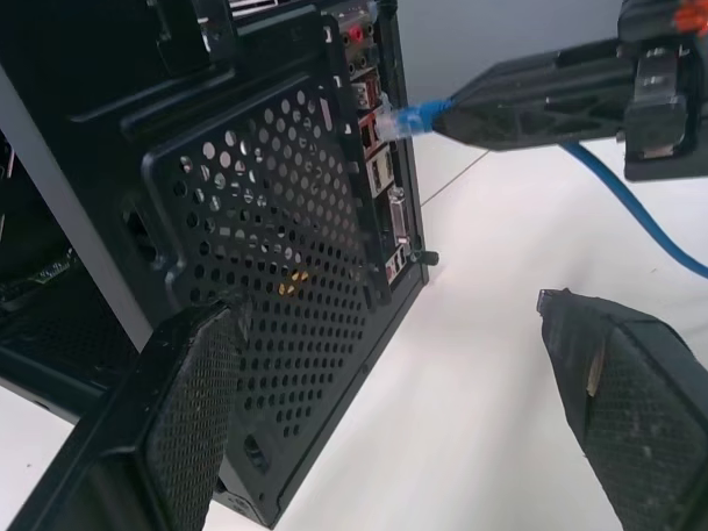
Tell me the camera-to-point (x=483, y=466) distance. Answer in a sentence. Point (x=483, y=466) is at a depth of 218mm.
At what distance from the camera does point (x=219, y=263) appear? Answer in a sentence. The depth of point (x=219, y=263) is 160mm.
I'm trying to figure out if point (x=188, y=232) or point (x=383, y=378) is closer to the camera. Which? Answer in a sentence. Of point (x=188, y=232) and point (x=383, y=378), the shallower in depth is point (x=188, y=232).
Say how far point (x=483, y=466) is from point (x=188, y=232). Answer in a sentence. The actual distance between point (x=483, y=466) and point (x=188, y=232) is close to 172mm.
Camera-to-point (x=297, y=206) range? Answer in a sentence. Along the camera's viewing axis, point (x=297, y=206) is 198mm out.
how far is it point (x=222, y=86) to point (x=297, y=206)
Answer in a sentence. Measured point to point, point (x=222, y=86) and point (x=297, y=206) are 61mm apart.
